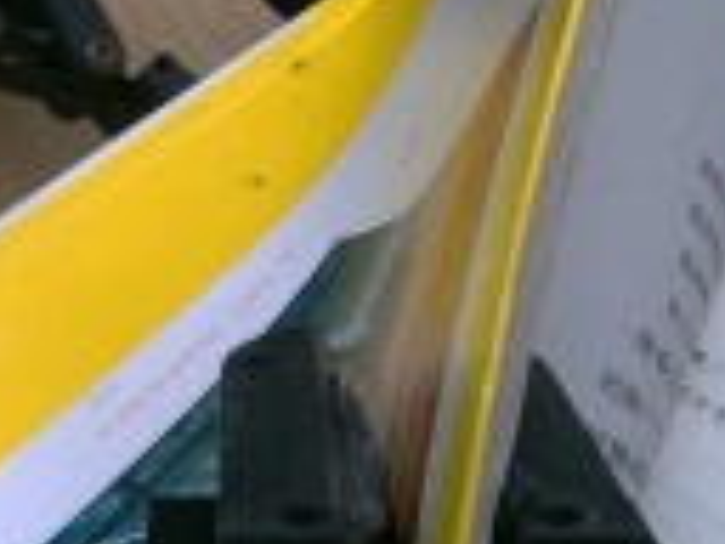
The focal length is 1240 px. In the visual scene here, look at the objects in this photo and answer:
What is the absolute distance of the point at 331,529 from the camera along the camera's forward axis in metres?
0.07

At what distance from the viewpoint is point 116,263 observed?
185 mm

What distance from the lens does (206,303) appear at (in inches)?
7.12

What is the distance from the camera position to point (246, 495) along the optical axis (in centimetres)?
7.9

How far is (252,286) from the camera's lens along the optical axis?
0.593ft

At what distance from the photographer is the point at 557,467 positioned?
0.272 feet

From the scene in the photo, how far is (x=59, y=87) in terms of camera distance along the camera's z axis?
0.23 meters
